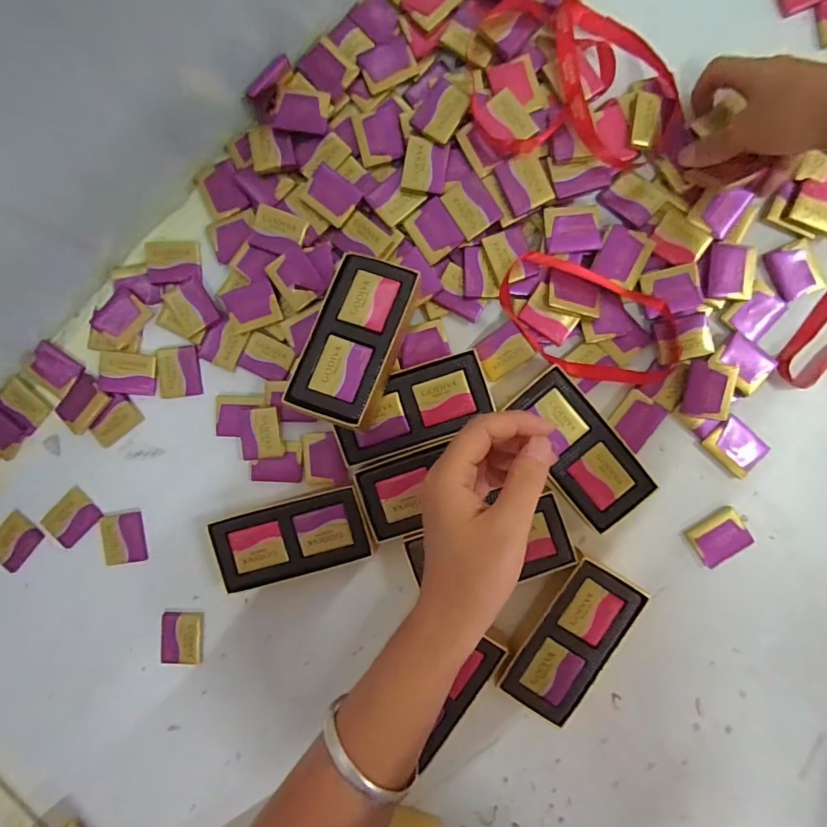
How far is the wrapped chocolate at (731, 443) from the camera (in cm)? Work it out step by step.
Opposite edges: (715, 427), (755, 466)
True span ≈ 4.2 cm
Span in pixels = √((755 − 715)² + (466 − 427)²) = 56 px
Focal length ≈ 480 px
Depth = focal length × true span / span in pixels = 480 × 4.2 / 56 = 36.0 cm
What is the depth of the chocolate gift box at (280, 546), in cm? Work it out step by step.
Opposite edges: (216, 563), (364, 520)
True span ≈ 11.7 cm
Span in pixels = √((364 − 216)² + (563 − 520)²) = 154 px
Depth = focal length × true span / span in pixels = 480 × 11.7 / 154 = 36.5 cm
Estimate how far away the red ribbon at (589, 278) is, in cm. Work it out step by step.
Opposite edges: (499, 287), (677, 365)
True span ≈ 14.0 cm
Span in pixels = √((677 − 499)² + (365 − 287)²) = 194 px
Depth = focal length × true span / span in pixels = 480 × 14.0 / 194 = 34.6 cm
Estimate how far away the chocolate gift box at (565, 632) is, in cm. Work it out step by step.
Opposite edges: (616, 575), (527, 708)
True span ≈ 11.8 cm
Span in pixels = √((616 − 527)² + (708 − 575)²) = 160 px
Depth = focal length × true span / span in pixels = 480 × 11.8 / 160 = 35.4 cm
